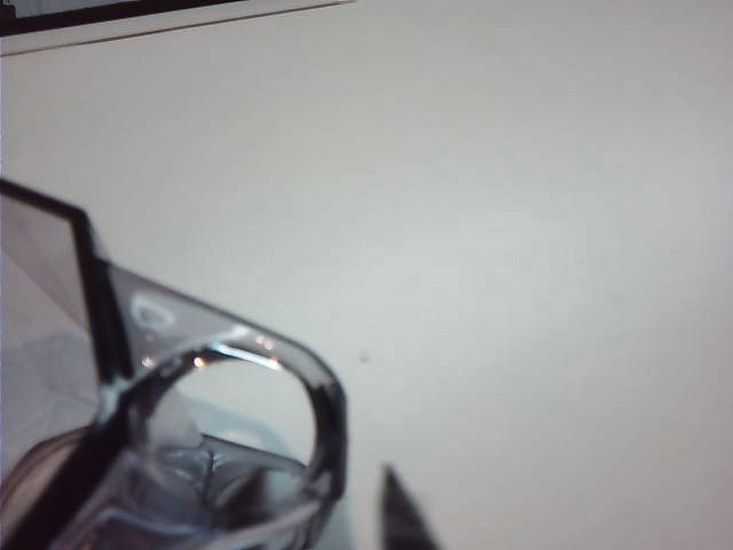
Camera-wise, the surface at (525,402) or the surface at (659,46), which is closer?
Answer:
surface at (525,402)
Would you say the surface at (377,304) lies more than 30 cm from where the camera is?
Answer:
no
Find the distance between the surface at (298,450) and the camera. In centimetres, please.
Answer:
16.0
Taking depth into account, what's the distance between the surface at (298,450) and the surface at (377,304)? In centimetres, please.
Answer:
5.8
distance from camera to the surface at (207,262)? In centimetres, please.
Answer:
19.4
how far is the surface at (207,262) from the surface at (436,361) in real life
In centimetres, please.
Answer:
9.2
Are the camera and the surface at (335,296) separated by more than 10 cm?
Answer:
yes
